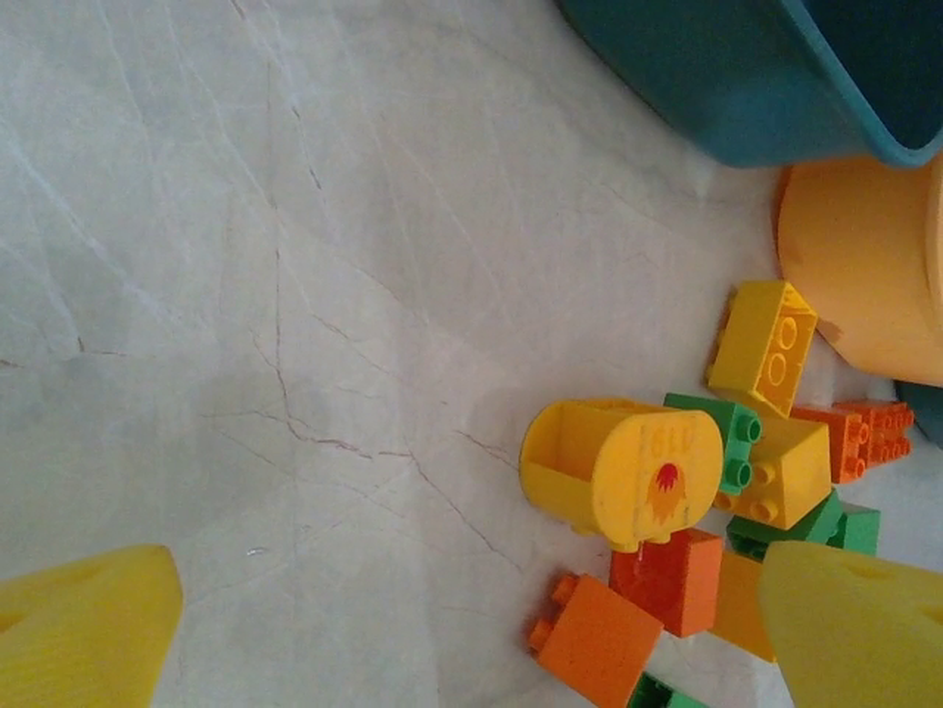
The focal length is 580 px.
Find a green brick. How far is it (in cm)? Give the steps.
Location: (752, 537)
Edge pixels: (732, 545), (842, 513)
Size in pixels = √((842 - 732)² + (545 - 513)²) = 115 px
Actual size ≈ 4.8 cm
Depth = focal length · actual size / size in pixels = 580 · 4.8 / 115 = 24.2 cm
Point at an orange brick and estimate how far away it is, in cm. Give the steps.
Location: (597, 648)
Edge pixels: (558, 617), (642, 672)
Size in pixels = √((642 - 558)² + (672 - 617)²) = 100 px
Actual size ≈ 2.9 cm
Depth = focal length · actual size / size in pixels = 580 · 2.9 / 100 = 16.8 cm
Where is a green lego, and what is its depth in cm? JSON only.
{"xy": [741, 428], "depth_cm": 20.0}
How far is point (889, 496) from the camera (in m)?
0.366
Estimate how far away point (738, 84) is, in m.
0.168
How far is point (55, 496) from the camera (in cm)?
11.3
